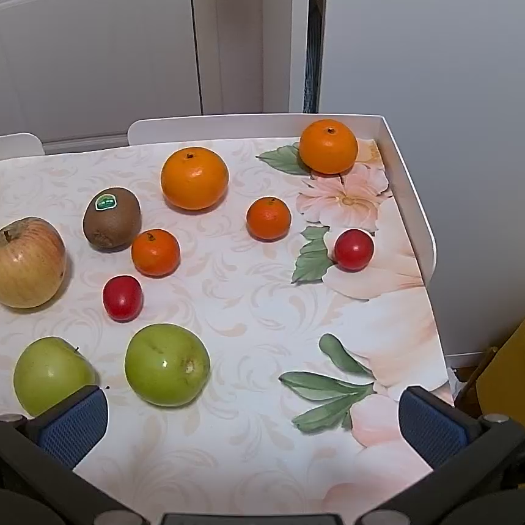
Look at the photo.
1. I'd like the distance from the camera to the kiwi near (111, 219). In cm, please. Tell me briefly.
Approximately 35.5 cm.
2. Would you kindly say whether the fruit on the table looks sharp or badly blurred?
It looks reasonably sharp.
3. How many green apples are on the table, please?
Two green apples.
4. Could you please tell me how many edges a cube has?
A cube has twelve edges.
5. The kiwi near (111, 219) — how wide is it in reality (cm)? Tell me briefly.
Close to 5.0 cm.
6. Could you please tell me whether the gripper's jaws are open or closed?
They are open.
